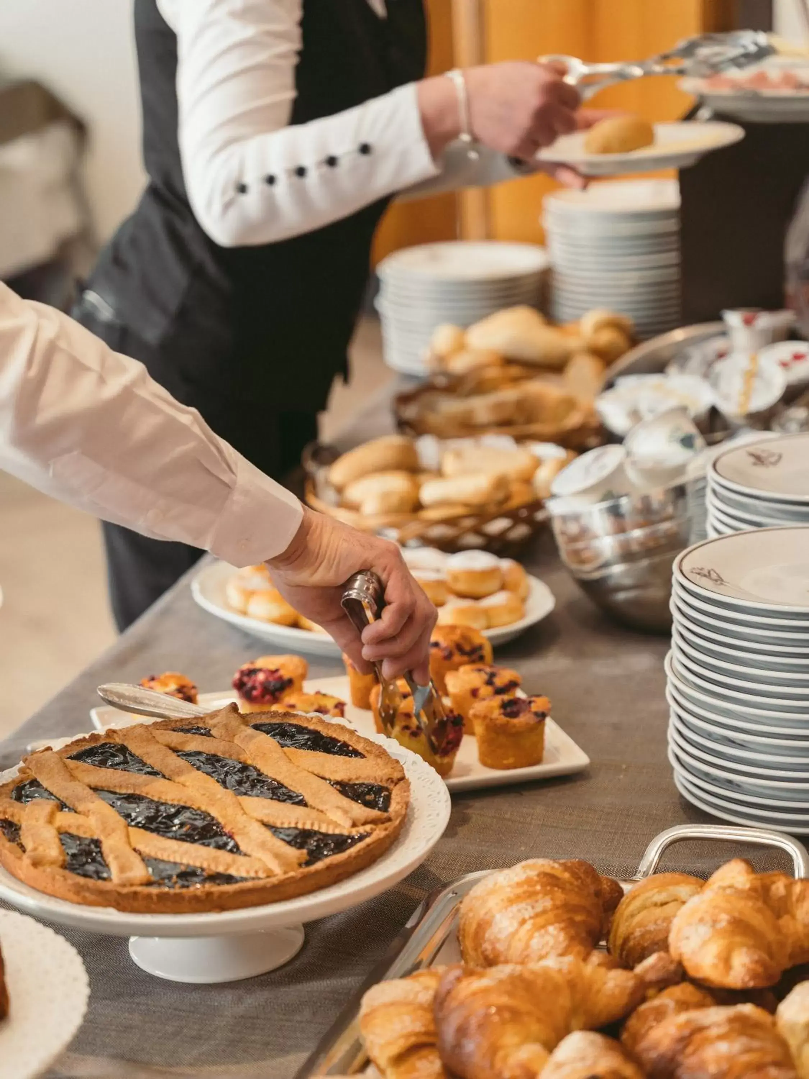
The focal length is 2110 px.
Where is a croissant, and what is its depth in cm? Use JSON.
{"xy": [534, 912], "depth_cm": 127.0}
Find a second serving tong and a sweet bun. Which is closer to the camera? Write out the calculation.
Second serving tong: at (389, 697), depth ≈ 155.4 cm
Sweet bun: at (522, 338), depth ≈ 246.8 cm
Depths: 155.4 < 246.8
Closer to the camera: second serving tong
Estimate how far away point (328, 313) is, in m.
2.22
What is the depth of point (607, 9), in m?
3.24
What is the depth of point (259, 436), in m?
2.27
